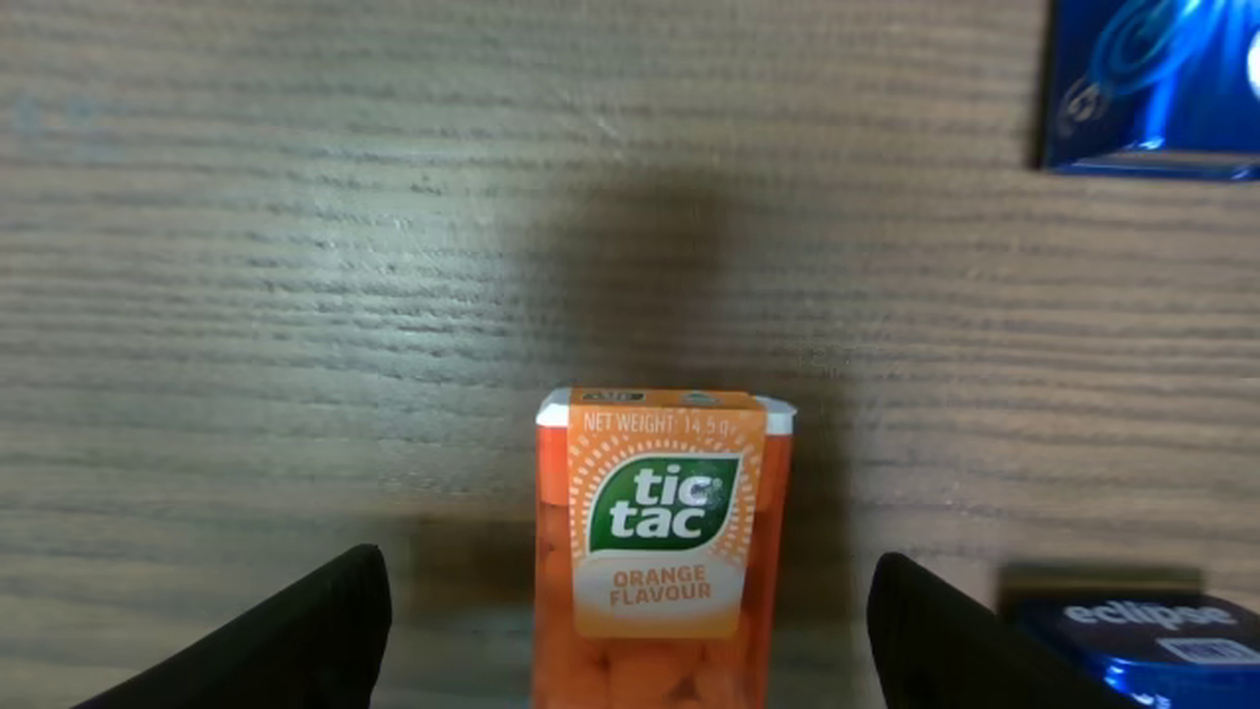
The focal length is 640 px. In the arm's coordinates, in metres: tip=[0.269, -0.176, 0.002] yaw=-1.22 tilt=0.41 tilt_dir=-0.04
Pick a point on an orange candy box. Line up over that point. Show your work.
Orange candy box: pixel (668, 574)
Where the gripper would land: (617, 592)
Gap right in the picture ~ 0.006 m
Gap up in the picture ~ 0.007 m
Picture right, in the arm's axes = (cos(yaw), sin(yaw)) = (cos(-1.22), sin(-1.22)) = (0.344, -0.939)
Picture up, in the arm's axes = (-sin(yaw), cos(yaw)) = (0.939, 0.344)
Move = gap right * picture right + gap up * picture up = 0.006 * (0.344, -0.939) + 0.007 * (0.939, 0.344) = (0.009, -0.003) m
Goal = tip + move = (0.269, -0.176) + (0.009, -0.003) = (0.278, -0.179) m
Distance to move = sqrt(0.009**2 + (-0.003)**2) = 0.009 m
Lined up before the move (within 0.02 m)? 0.009 < 0.02, so yes
